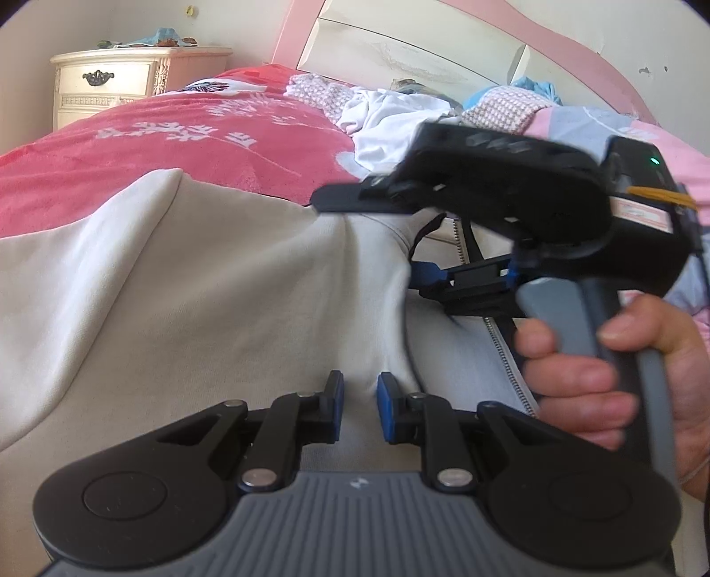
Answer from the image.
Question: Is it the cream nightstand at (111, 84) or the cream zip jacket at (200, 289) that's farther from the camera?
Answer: the cream nightstand

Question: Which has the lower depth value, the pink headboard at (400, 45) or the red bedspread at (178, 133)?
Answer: the red bedspread

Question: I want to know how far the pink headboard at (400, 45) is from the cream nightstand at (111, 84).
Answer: approx. 86.8 cm

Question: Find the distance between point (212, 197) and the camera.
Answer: approx. 16.8 cm

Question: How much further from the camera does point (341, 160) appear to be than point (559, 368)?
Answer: approx. 25.5 cm

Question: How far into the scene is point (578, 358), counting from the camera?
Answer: approx. 12.1 cm

